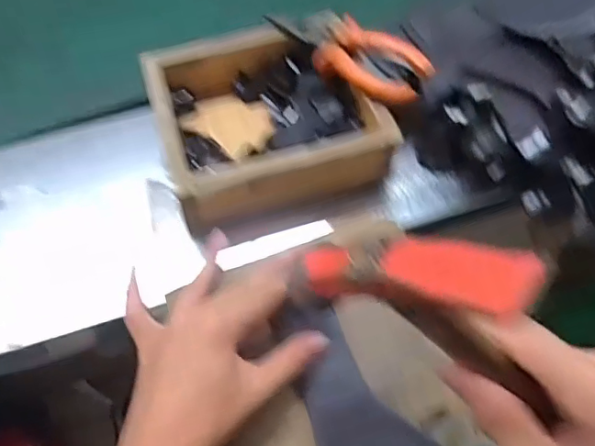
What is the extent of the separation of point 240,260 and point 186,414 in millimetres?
127

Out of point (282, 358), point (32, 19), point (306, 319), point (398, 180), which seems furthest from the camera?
point (32, 19)

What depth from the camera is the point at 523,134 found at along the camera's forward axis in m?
0.447

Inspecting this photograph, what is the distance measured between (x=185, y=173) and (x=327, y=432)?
210mm

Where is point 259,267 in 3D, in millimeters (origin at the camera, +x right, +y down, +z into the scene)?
(-29, 33, 412)

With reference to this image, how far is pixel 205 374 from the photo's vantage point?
0.336m

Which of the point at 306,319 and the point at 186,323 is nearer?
the point at 186,323

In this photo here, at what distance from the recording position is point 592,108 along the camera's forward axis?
0.464m

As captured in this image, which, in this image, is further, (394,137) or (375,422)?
(394,137)

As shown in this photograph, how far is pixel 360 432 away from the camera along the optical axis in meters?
0.365

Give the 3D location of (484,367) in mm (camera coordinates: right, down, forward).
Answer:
(79, 62, 243)

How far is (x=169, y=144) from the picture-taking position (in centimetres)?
44.2

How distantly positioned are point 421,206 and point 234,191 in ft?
0.604

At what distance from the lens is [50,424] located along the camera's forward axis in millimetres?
939

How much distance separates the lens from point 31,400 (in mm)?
923

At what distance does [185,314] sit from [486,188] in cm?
29.0

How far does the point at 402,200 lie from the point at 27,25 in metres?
0.548

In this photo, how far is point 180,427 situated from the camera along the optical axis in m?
0.319

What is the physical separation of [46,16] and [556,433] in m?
0.753

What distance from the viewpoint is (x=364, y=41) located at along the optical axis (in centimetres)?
47.2

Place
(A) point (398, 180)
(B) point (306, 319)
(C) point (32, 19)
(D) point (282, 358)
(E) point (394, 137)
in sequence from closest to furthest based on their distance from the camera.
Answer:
(D) point (282, 358) → (B) point (306, 319) → (E) point (394, 137) → (A) point (398, 180) → (C) point (32, 19)

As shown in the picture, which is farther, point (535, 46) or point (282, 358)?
point (535, 46)

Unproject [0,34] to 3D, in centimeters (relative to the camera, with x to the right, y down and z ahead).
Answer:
(-38.4, -24.3, 71.4)
